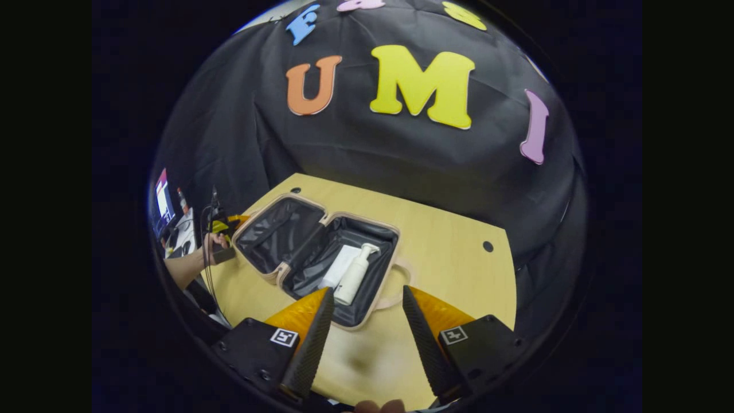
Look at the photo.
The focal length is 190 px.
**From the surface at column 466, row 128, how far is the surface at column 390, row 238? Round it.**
about 48 cm

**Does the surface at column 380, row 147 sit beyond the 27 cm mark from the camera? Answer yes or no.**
yes

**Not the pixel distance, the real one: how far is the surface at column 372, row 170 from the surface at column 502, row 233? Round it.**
about 62 cm

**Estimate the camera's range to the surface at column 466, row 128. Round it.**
about 47 cm

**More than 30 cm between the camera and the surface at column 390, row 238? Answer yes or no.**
yes

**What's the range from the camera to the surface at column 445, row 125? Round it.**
about 50 cm

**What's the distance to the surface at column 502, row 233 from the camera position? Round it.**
about 56 cm

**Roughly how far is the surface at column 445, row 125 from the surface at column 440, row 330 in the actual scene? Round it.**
about 62 cm

